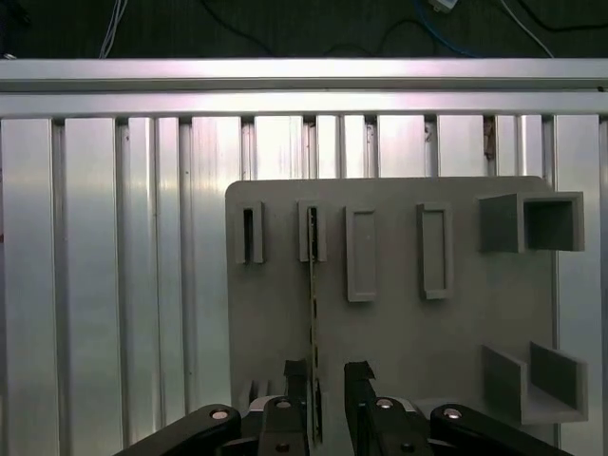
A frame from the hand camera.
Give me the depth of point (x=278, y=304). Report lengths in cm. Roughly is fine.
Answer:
roughly 23 centimeters
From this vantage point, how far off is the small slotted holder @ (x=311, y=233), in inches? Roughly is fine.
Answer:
roughly 8 inches
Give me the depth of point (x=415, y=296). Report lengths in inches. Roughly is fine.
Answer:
roughly 9 inches
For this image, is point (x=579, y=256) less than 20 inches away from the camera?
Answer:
yes
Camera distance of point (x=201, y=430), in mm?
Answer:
roughly 96 millimeters
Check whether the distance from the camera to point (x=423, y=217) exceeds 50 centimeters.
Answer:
no
